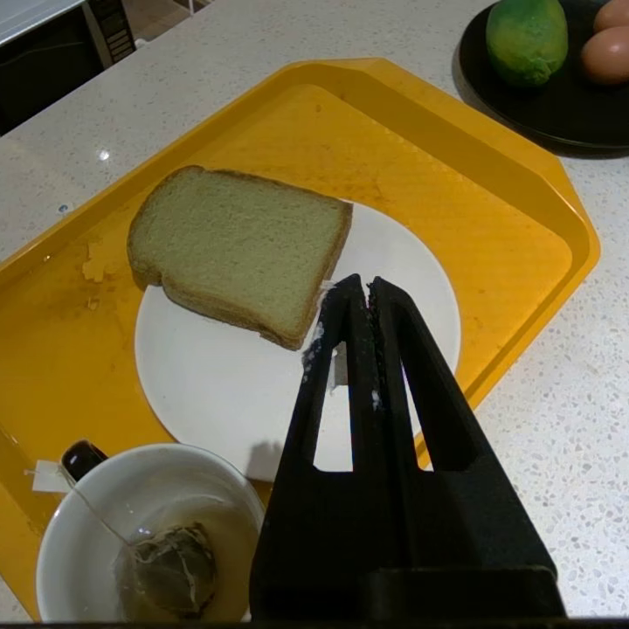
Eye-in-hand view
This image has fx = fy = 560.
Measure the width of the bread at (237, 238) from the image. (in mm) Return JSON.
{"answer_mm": 132}
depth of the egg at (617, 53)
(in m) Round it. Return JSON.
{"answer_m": 0.45}
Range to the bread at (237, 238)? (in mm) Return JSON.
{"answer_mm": 376}
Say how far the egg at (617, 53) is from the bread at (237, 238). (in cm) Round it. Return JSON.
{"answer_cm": 35}
